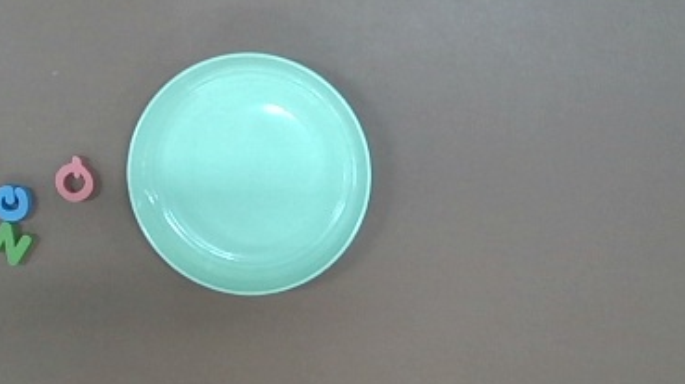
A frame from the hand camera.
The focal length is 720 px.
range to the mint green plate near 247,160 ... 0.60 meters
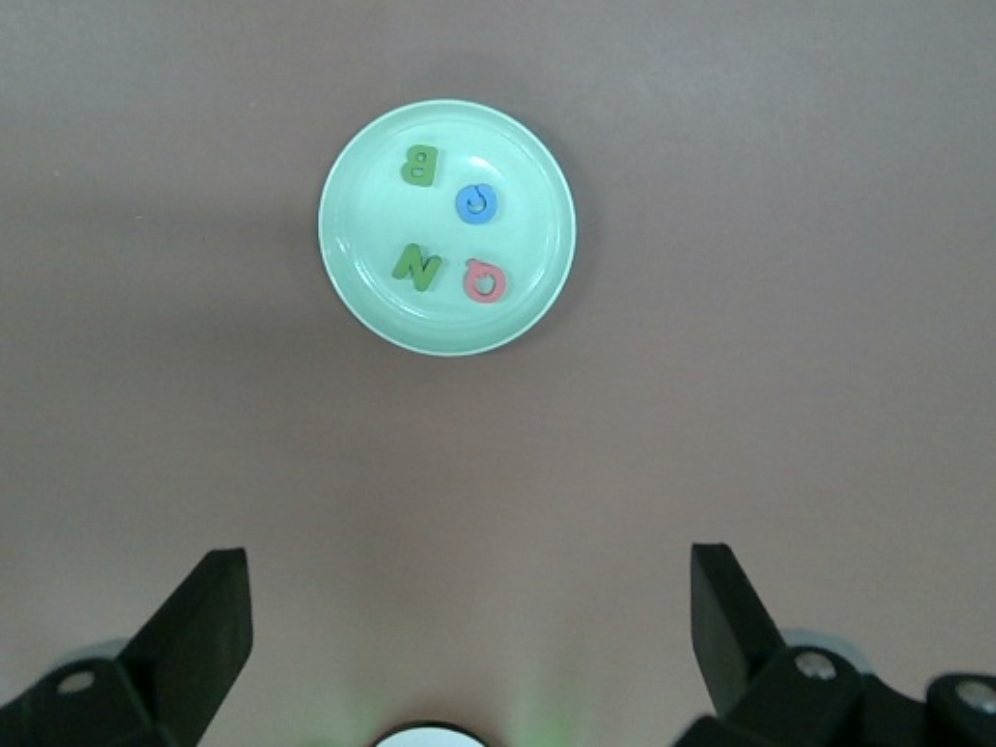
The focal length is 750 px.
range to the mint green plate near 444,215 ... 0.59 meters
